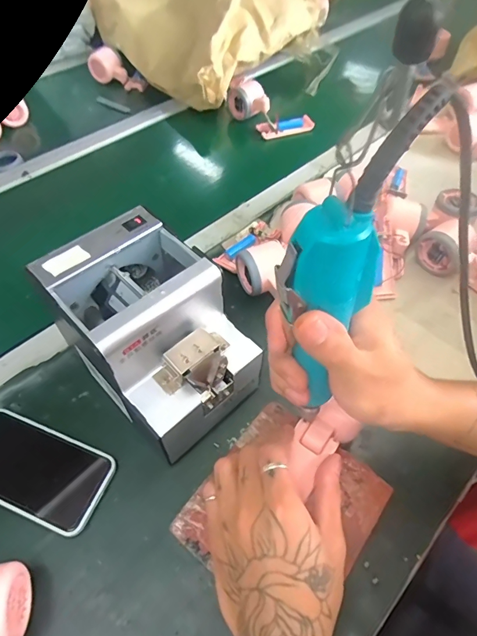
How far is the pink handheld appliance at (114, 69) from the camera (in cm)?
86.1
